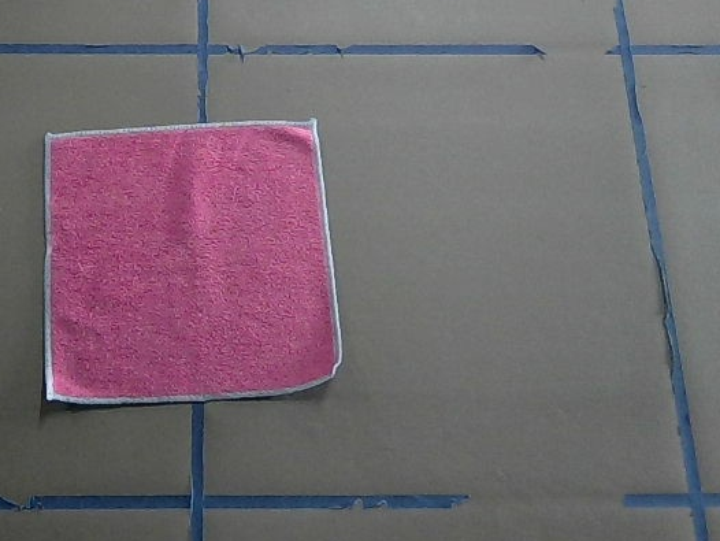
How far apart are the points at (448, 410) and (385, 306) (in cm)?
9.8
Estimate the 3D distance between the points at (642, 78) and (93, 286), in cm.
53.9
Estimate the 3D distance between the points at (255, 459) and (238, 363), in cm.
7.7
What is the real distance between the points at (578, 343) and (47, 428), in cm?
44.6
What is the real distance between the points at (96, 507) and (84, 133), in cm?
31.7
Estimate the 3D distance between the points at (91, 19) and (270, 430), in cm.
40.9
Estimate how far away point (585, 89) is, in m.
0.889
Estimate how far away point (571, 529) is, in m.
0.754
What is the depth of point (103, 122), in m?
0.869
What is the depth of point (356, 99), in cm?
88.0
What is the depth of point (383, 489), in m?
0.761
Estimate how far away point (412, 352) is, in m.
0.798
